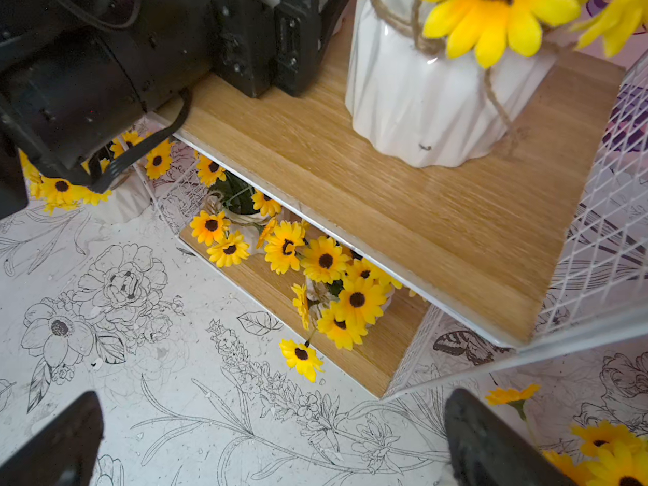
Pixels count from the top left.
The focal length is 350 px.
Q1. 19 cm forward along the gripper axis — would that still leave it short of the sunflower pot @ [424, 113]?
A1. no

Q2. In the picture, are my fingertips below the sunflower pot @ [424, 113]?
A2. yes

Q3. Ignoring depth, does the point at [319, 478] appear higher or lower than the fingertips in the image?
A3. lower

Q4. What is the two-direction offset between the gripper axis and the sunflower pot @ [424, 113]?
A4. 6.9 cm right, 5.4 cm up

